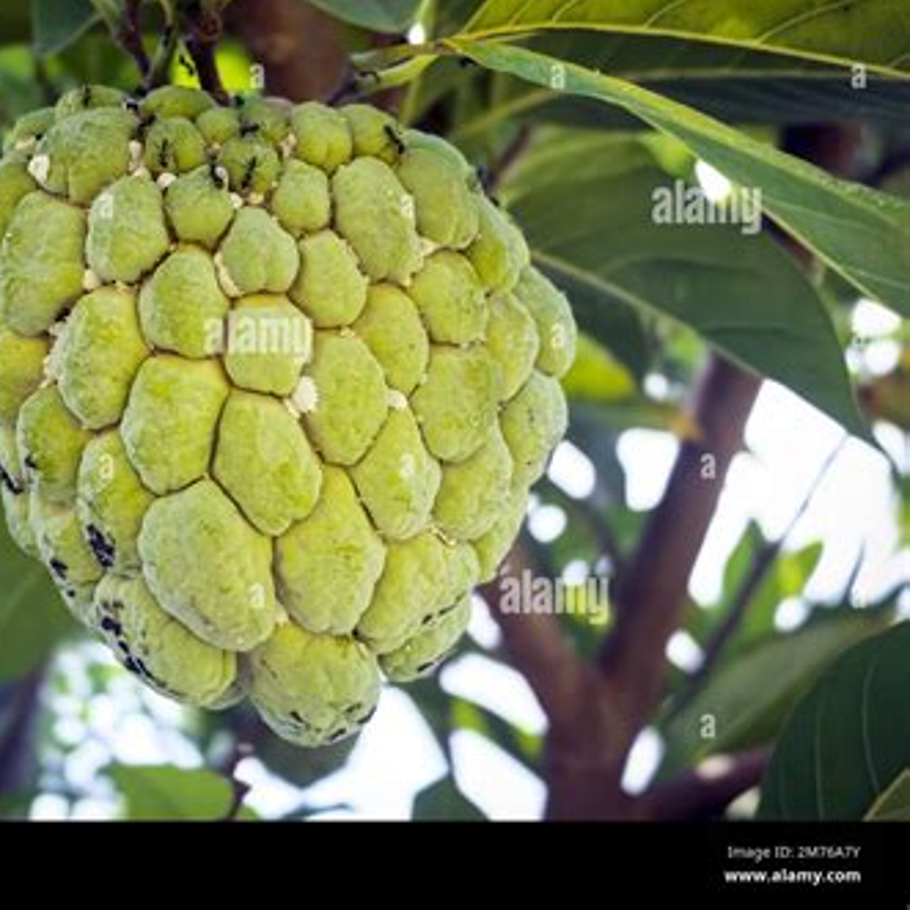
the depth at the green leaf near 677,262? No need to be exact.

463 mm

